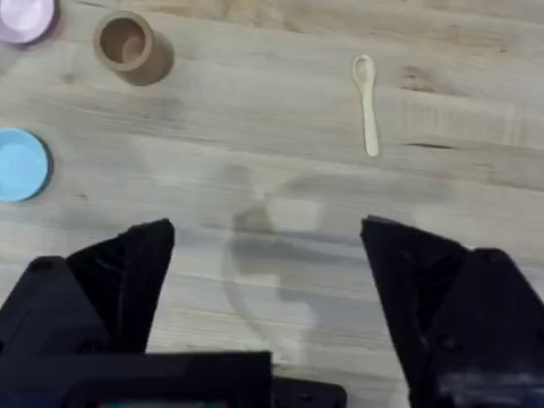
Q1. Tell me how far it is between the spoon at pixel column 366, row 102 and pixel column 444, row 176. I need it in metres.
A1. Approximately 0.12 metres.

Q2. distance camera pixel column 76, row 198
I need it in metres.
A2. It's roughly 0.45 metres from the lens.

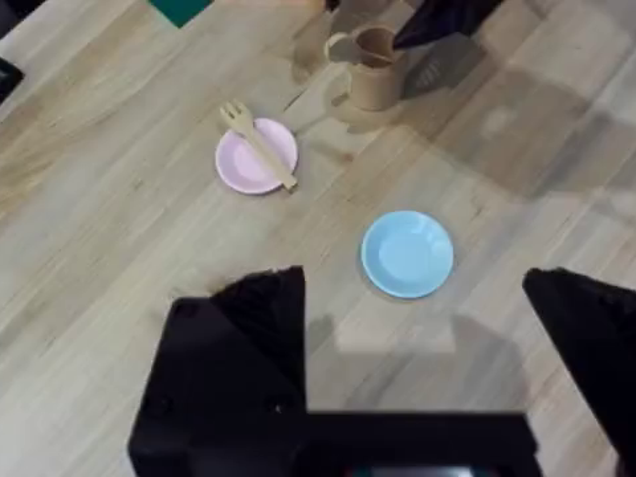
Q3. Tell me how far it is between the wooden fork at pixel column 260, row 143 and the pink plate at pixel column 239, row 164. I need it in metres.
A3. Approximately 0.03 metres.

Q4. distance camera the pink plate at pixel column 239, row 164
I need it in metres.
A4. It's roughly 0.47 metres from the lens.

